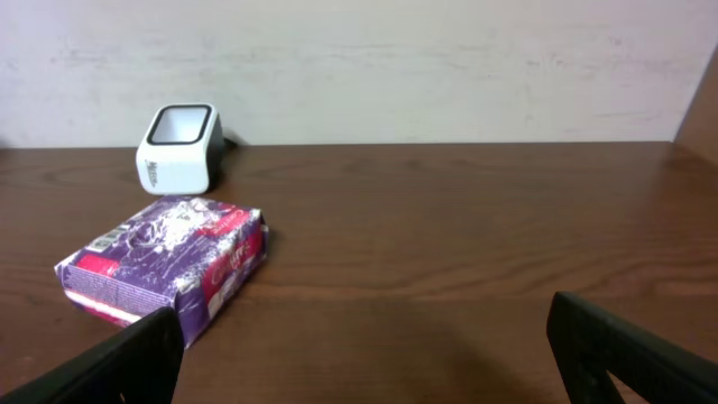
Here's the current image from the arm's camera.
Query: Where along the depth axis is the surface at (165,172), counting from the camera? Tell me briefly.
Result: Around 45.1 cm.
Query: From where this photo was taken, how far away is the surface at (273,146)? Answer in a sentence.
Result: It's 60.2 cm away.
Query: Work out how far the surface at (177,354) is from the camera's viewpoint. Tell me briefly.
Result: Around 9.4 cm.
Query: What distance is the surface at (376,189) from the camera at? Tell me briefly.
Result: Somewhere near 48.0 cm.
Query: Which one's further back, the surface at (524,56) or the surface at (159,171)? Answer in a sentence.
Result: The surface at (524,56) is deeper.
